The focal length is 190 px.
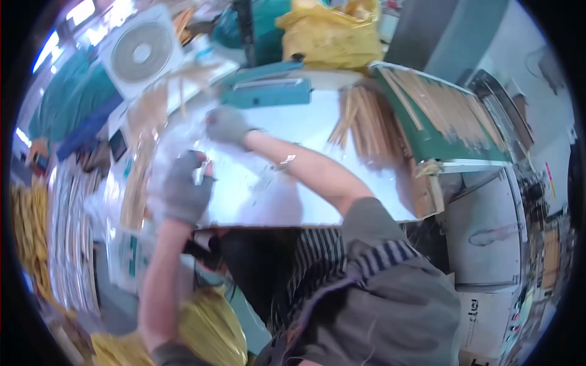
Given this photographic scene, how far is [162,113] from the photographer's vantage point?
0.442 metres

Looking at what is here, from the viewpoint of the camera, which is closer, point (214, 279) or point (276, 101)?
point (276, 101)

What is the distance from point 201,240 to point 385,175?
68.5 centimetres

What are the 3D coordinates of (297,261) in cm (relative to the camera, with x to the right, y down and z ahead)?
(0.1, 20.5, 47.9)

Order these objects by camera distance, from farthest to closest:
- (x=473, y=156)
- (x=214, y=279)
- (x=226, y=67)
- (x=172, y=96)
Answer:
1. (x=214, y=279)
2. (x=226, y=67)
3. (x=172, y=96)
4. (x=473, y=156)

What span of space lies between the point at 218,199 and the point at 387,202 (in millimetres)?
475

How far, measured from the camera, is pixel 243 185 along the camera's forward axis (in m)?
0.493

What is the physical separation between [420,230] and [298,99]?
0.897 meters

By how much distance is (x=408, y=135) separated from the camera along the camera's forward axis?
419mm

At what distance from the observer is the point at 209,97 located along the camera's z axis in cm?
52.0

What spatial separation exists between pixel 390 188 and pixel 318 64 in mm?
461

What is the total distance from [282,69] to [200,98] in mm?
278

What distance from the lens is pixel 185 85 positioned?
0.489 meters

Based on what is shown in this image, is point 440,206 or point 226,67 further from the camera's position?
point 226,67

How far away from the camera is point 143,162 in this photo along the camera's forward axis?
412mm

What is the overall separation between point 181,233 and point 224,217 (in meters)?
0.248

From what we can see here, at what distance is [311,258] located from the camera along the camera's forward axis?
1.535ft

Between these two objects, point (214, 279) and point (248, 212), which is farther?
point (214, 279)

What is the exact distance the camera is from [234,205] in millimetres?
469

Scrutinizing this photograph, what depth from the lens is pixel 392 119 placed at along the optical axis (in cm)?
55.0

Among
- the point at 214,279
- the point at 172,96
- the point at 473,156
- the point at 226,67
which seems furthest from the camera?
the point at 214,279

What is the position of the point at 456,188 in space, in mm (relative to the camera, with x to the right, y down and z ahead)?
(720, 13, 617)

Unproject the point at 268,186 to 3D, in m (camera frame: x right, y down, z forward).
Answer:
(-0.075, 0.002, 0.493)
